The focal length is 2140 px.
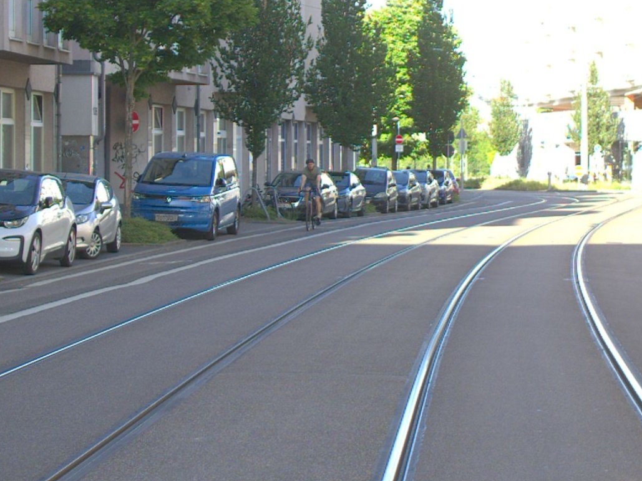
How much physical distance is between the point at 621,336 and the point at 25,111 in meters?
30.3

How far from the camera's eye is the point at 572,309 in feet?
74.5

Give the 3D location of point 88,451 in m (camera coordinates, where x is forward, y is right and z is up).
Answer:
(11.50, -1.25, -1.13)

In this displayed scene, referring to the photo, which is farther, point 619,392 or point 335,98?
point 335,98

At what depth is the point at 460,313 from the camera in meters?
21.9

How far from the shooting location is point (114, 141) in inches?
2078

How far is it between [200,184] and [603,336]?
92.6ft

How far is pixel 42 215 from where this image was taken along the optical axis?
32898mm

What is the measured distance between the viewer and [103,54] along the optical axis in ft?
172

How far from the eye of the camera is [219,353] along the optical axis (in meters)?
17.3

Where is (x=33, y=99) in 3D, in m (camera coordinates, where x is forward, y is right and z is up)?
(48.16, -6.52, 3.18)

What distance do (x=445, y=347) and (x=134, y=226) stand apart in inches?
891

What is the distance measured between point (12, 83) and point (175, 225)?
471 cm

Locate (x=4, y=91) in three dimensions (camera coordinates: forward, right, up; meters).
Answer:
(45.40, -6.78, 3.15)

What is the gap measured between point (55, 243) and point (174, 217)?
11796 mm

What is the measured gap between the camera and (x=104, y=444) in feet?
38.1

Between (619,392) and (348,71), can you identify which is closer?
(619,392)

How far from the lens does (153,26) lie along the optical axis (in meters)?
44.6

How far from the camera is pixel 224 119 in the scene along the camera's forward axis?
66.3 metres

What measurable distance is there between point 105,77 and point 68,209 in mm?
18989

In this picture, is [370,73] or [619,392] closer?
[619,392]
